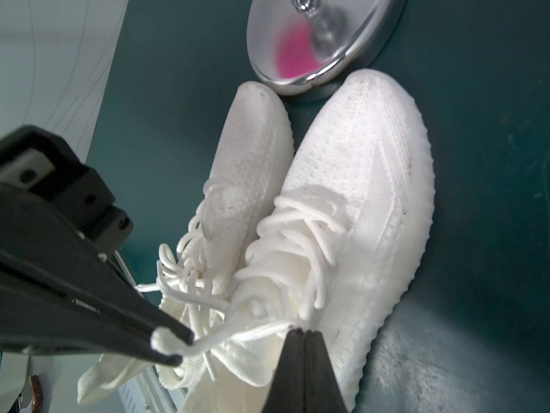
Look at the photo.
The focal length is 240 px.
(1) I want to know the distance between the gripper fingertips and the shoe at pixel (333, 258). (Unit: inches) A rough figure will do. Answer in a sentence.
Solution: I estimate 2 in.
